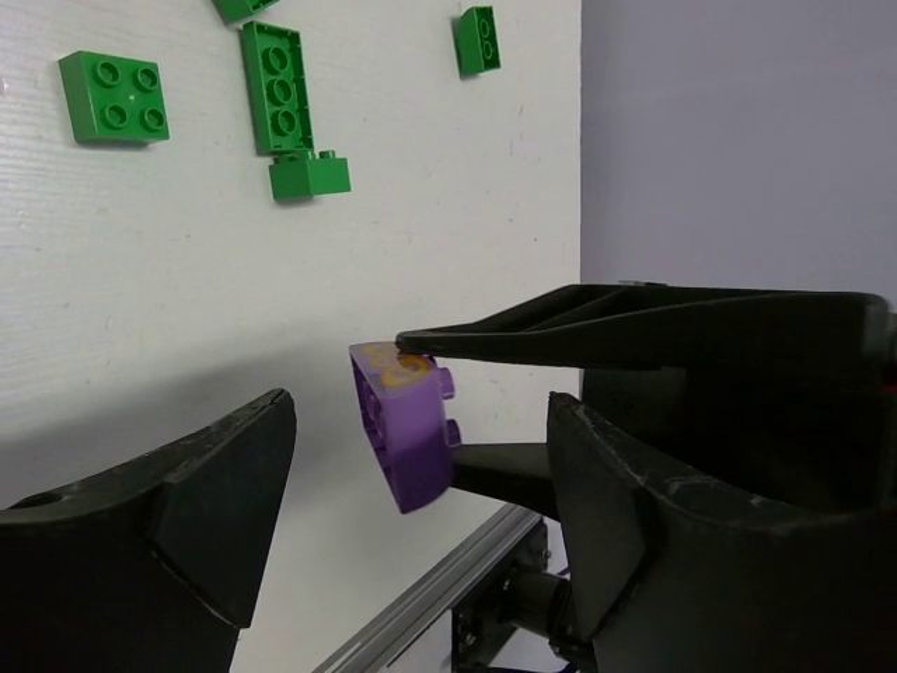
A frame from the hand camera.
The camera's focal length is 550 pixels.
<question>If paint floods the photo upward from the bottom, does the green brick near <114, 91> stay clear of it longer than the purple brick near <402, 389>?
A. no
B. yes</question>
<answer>B</answer>
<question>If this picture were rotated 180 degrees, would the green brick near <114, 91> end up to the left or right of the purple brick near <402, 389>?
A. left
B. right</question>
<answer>B</answer>
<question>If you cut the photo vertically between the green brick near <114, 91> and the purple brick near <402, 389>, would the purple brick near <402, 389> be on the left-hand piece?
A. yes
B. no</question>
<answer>B</answer>
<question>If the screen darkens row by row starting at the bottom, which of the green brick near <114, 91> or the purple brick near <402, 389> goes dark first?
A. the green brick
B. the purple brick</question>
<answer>B</answer>
